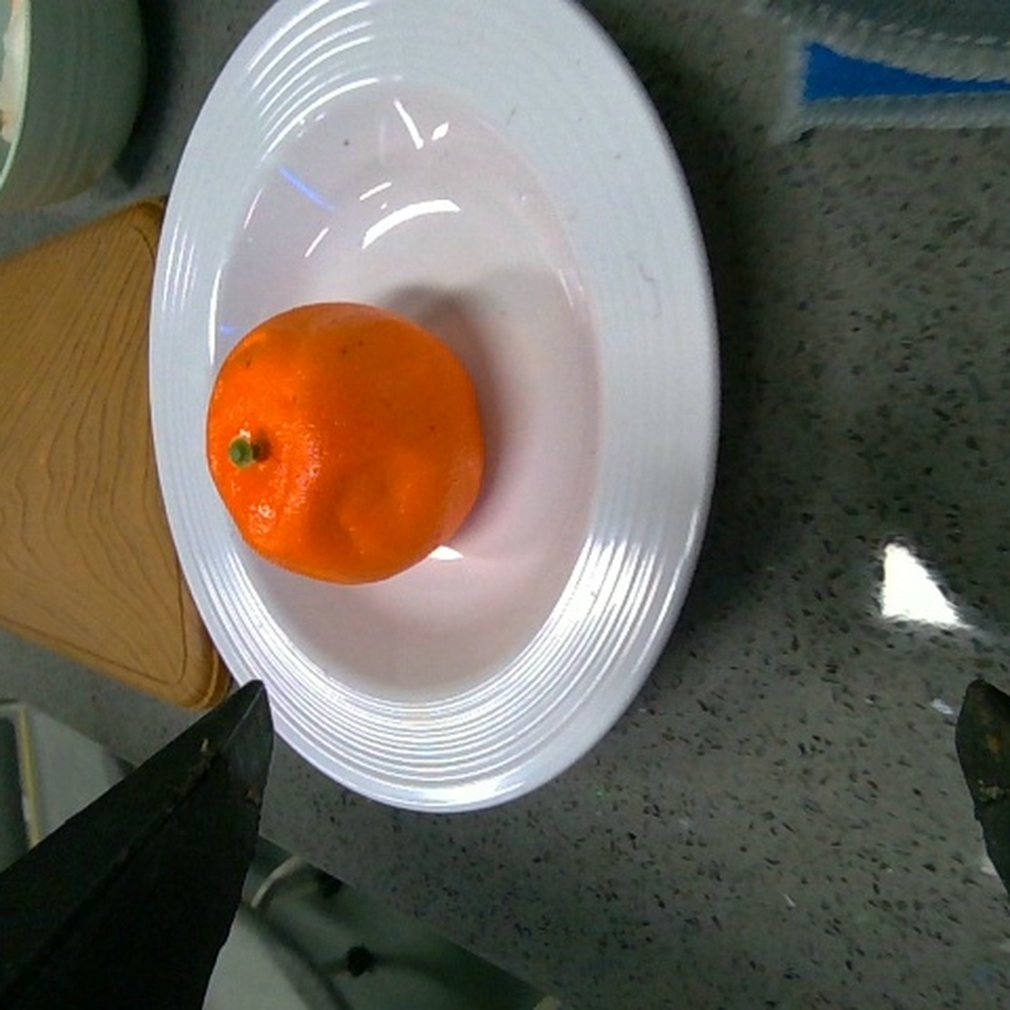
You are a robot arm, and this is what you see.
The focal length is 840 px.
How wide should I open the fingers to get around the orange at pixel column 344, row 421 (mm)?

The width across the orange at pixel column 344, row 421 works out to 73 mm.

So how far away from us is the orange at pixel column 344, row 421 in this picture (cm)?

Relative to the camera, the orange at pixel column 344, row 421 sits at a depth of 19.4 cm.

